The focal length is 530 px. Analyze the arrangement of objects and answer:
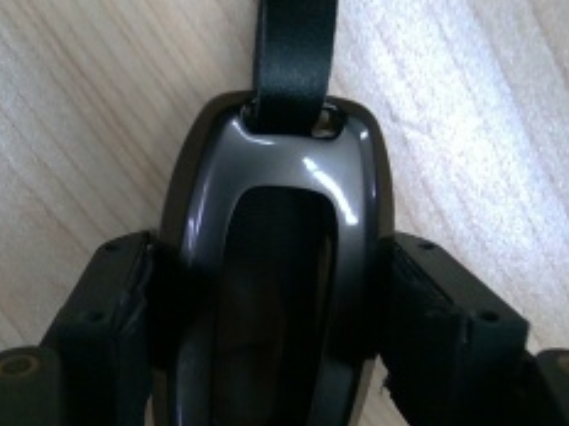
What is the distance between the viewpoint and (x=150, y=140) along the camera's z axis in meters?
0.099

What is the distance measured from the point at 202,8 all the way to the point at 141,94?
0.73 inches

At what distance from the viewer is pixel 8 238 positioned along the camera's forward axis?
100 millimetres

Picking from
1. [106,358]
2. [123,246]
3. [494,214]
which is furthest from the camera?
[494,214]

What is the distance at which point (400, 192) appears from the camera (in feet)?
0.349

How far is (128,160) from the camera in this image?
0.099 meters

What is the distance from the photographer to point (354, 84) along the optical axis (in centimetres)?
10.1

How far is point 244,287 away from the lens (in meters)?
0.081

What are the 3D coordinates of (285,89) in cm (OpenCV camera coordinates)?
(0.0, -1.7, 7.6)

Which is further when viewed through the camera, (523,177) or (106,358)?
(523,177)

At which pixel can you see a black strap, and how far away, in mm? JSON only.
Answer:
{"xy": [300, 23], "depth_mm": 77}

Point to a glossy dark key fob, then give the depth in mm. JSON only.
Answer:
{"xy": [268, 317], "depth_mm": 83}

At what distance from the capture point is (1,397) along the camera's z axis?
5.7 cm

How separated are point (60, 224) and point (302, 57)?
2.26 inches

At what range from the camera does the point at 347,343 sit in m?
0.082

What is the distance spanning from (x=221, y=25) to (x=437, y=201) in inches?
2.07

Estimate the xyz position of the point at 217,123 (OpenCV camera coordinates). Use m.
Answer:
(-0.010, -0.013, 0.075)

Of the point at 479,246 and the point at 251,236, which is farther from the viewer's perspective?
the point at 479,246

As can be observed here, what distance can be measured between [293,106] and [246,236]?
2.0cm
